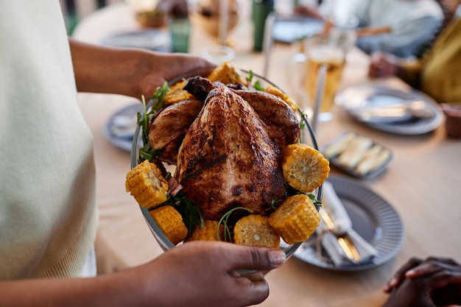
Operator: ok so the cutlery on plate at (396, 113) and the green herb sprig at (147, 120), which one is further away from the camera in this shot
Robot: cutlery on plate
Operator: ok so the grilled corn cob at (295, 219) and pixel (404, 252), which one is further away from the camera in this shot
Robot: pixel (404, 252)
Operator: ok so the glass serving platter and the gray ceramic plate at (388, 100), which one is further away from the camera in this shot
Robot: gray ceramic plate
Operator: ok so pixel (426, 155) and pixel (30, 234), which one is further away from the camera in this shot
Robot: pixel (426, 155)
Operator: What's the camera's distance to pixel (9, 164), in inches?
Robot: 28.3
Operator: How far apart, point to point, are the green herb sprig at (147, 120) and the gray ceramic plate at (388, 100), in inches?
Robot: 31.0
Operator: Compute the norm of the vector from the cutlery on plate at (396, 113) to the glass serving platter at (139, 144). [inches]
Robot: 29.7
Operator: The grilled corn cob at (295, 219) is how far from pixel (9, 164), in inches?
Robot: 14.1
